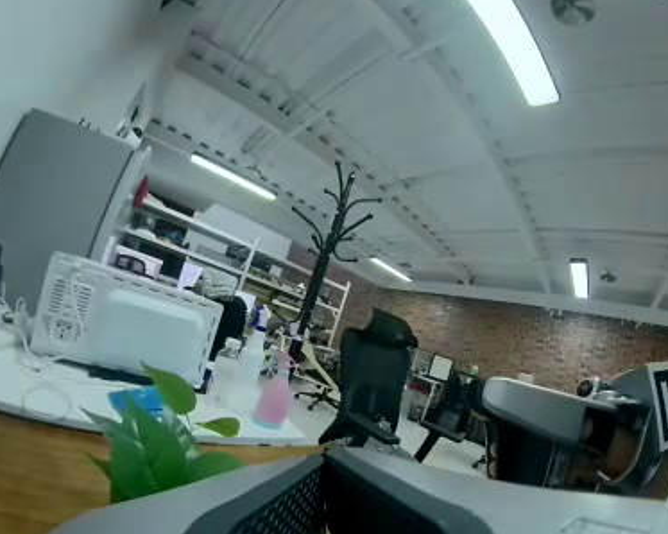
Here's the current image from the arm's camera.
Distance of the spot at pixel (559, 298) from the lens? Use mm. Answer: 3422
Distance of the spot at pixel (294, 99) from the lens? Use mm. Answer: 2153
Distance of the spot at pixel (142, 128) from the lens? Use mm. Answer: 1822
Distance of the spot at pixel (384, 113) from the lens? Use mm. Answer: 2069
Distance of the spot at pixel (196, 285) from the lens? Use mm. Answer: 1695
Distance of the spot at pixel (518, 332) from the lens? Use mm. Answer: 3567
